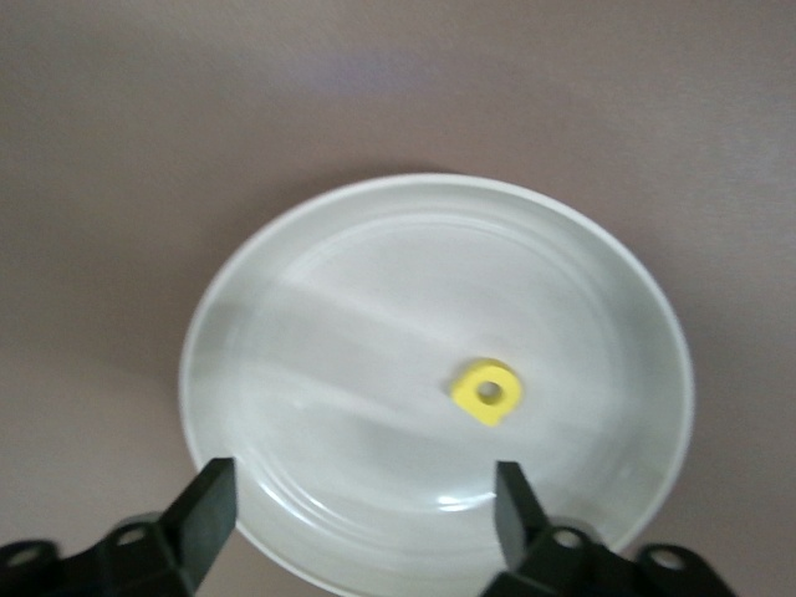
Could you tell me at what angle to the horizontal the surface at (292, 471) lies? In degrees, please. roughly 14°
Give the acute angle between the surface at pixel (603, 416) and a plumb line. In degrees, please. roughly 69°
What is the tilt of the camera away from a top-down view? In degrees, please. roughly 20°
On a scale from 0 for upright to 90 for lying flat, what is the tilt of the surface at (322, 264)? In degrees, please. roughly 69°
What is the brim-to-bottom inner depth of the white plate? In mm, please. roughly 21 mm
